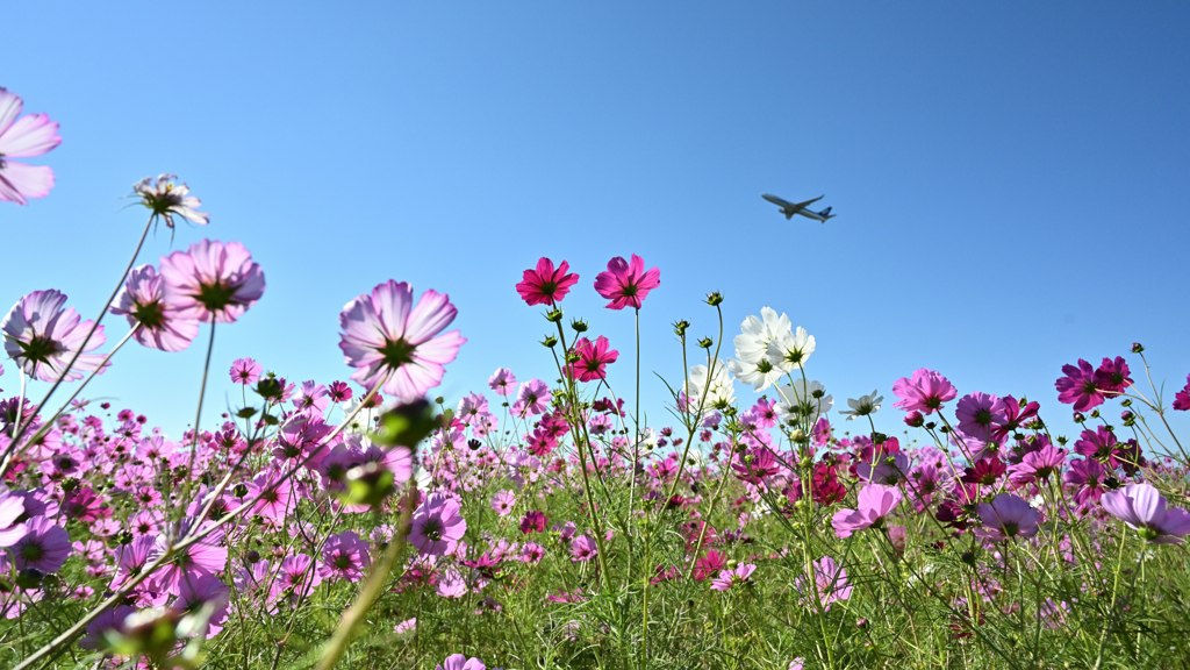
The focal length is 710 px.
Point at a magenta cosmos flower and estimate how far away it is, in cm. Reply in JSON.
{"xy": [399, 339], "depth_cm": 41.8}
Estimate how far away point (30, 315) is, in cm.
43.7
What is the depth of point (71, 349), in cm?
44.0
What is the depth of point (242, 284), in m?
0.416
